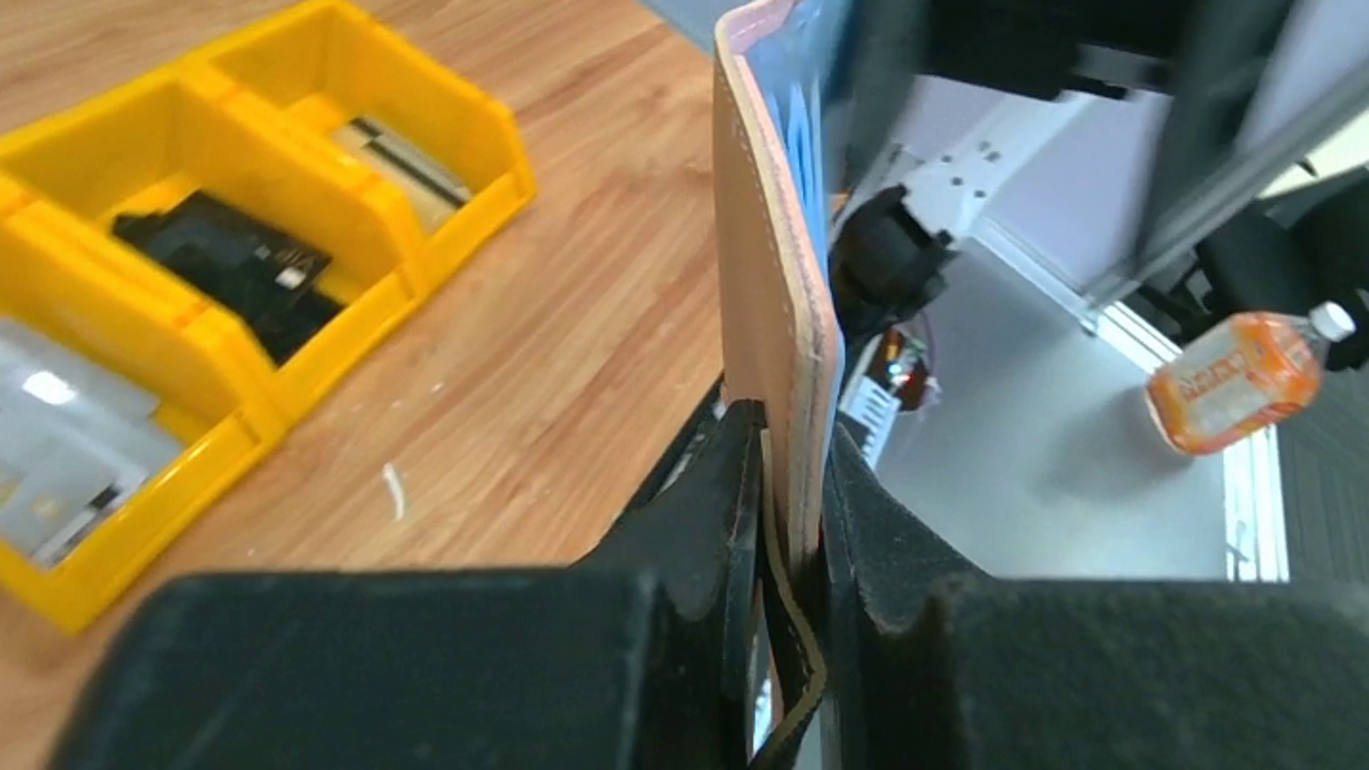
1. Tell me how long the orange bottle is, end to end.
199 millimetres.
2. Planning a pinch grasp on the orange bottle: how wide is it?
106 millimetres.
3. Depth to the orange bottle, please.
788 millimetres.
